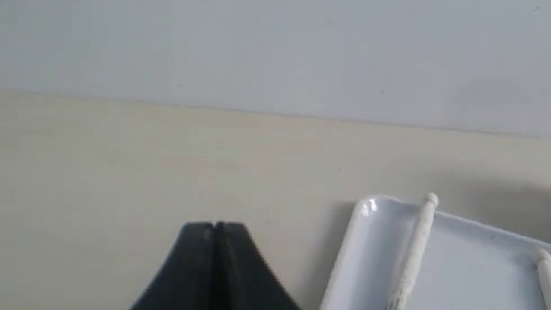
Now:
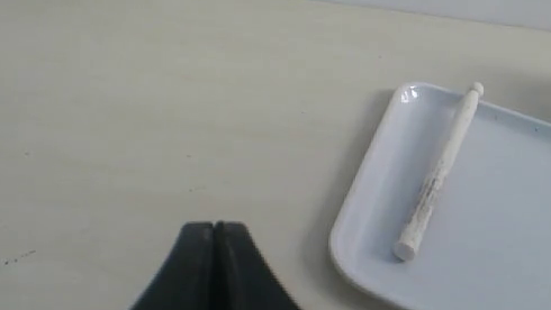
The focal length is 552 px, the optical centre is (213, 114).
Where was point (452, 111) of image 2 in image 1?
[411, 223]
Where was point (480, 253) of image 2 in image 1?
out of view
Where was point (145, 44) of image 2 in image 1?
[112, 169]
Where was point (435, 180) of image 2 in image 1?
[399, 299]
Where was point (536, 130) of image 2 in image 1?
[492, 238]
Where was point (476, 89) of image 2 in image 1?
[431, 200]
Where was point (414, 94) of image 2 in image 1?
[374, 207]
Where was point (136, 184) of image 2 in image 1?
out of view
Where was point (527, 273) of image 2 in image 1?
out of view
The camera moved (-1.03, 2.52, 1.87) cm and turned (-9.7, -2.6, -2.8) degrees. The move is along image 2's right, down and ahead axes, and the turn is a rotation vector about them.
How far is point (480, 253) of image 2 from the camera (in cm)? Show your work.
Match in image 1: out of view, so can't triangulate
Depth by eye ≈ 36.8 cm
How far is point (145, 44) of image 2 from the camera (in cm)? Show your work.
Match in image 1: (112, 169)
Lens distortion: small
Without the rotation = (112, 169) rotated by (9.7, 2.6, 2.8) degrees = (138, 71)
Parallax in y = 71 - 44 = 27 px
Pixels from centre = 71 - 114 = -43 px
Depth = (focal length * move down - pixels from centre * move ahead) / parallax = (552 * 2.52 - (-43) * 1.87) / 27 = (1391.04 - (-80.41)) / 27 = 1471.45 / 27 = 54.5 cm
